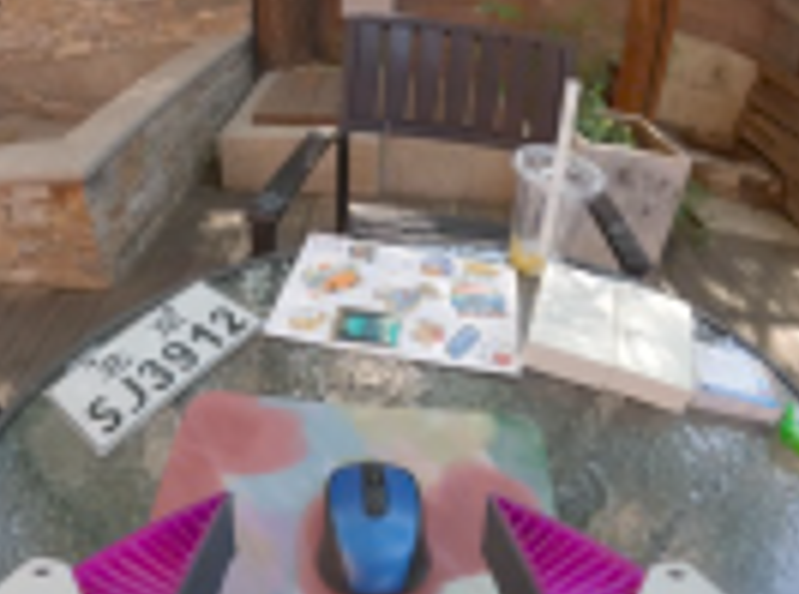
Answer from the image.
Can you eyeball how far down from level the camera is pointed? around 40 deg
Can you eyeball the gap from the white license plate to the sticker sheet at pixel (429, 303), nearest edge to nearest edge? around 0.01 m
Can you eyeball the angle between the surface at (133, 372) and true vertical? around 89 deg
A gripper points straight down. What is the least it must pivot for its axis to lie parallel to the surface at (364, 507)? around 76 deg
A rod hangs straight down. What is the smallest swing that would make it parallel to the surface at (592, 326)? around 89 deg
